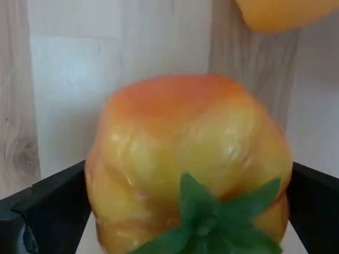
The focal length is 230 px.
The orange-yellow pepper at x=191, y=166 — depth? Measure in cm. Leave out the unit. 6.5
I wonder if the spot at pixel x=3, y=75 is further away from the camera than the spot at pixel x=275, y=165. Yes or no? yes
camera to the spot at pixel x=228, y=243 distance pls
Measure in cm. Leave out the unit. 6.1
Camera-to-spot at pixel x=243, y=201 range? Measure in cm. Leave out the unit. 6.7
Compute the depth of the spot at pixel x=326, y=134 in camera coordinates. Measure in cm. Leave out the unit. 13.1
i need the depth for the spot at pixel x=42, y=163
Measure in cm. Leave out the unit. 12.0
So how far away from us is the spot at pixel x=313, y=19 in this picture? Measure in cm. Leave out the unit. 8.8
